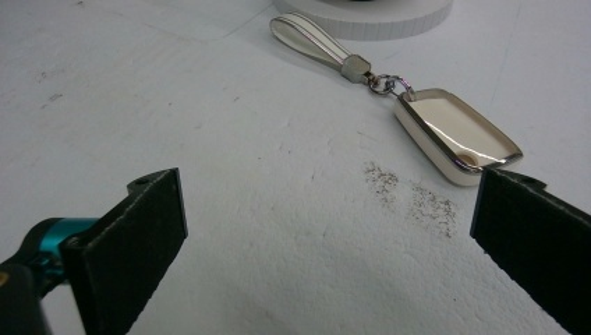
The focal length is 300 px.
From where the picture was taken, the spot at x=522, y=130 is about 18.1 cm away.
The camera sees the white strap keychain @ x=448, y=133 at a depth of 16.5 cm.
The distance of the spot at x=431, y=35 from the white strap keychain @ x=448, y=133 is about 12.3 cm.
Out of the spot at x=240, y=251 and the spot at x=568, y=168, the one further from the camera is the spot at x=568, y=168.
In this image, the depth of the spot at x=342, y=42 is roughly 24.1 cm.
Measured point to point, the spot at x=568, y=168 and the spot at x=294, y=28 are 19.1 cm apart.
